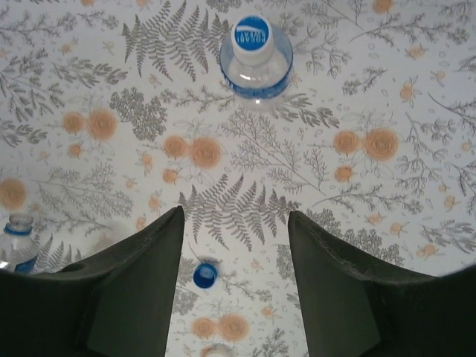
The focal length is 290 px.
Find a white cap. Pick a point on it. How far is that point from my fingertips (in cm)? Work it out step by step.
Where the fingertips would meet: at (236, 215), depth ≈ 14.9 cm
White cap: at (251, 35), depth ≈ 20.5 cm
Forward = object depth − fingertip depth = 20.5 − 14.9 = 5.6 cm
Right of the fingertips ≈ 1.0 cm
Down from the fingertips ≈ -11.9 cm
Distance = √(forward² + right² + down²) = √(5.6² + 1.0² + (-11.9)²) = 13.2 cm
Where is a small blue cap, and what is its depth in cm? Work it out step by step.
Position in the image: (205, 274)
Opposite edges: (199, 287), (210, 264)
Size in the image = √((210 − 199)² + (287 − 264)²) = 25 px
Real size ≈ 3.5 cm
Depth = focal length × real size / size in the image = 290 × 3.5 / 25 = 40.6 cm
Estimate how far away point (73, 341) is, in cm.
5.6
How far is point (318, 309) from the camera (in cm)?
9.2
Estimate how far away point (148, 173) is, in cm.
39.0
